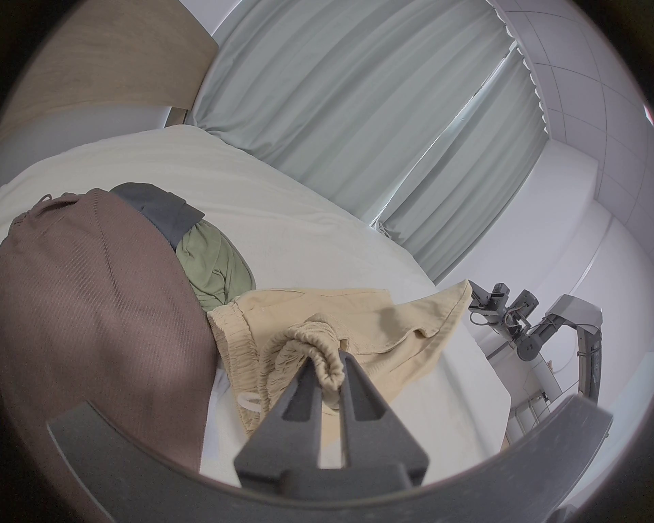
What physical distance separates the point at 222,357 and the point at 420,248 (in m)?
1.865

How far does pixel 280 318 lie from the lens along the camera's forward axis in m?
0.205

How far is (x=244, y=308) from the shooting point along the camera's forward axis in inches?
6.88

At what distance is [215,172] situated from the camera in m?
0.428

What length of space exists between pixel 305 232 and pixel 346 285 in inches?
7.66

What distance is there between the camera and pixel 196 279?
16.9 cm

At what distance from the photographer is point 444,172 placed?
1134mm

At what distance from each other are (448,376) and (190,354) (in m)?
0.558

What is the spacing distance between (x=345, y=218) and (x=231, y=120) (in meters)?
0.858

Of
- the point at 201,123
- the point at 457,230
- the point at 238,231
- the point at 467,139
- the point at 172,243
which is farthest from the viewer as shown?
the point at 457,230

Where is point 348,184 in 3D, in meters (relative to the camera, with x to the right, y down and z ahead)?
(0.153, -0.531, 1.143)

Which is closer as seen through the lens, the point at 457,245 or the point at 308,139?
the point at 308,139

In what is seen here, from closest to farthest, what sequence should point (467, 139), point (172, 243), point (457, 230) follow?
point (172, 243)
point (467, 139)
point (457, 230)

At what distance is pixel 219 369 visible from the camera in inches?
5.46

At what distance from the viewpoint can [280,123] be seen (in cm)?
80.0

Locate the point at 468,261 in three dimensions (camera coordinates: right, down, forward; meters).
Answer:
(1.669, -0.004, 1.724)

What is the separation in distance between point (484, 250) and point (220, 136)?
2.612 meters

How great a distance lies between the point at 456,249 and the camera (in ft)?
5.615

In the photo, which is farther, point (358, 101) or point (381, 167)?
point (381, 167)

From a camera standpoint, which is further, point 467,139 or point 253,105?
point 467,139

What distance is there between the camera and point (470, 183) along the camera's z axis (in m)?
1.228

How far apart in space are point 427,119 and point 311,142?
808 mm

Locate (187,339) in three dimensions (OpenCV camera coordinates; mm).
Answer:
(-124, 70, 124)
